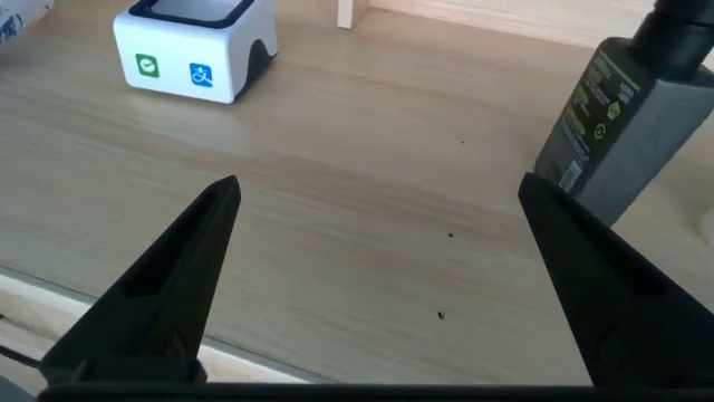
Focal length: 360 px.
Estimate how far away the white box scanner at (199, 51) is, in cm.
30.3
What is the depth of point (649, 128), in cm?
17.9
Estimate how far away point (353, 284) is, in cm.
19.2
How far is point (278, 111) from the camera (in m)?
0.302
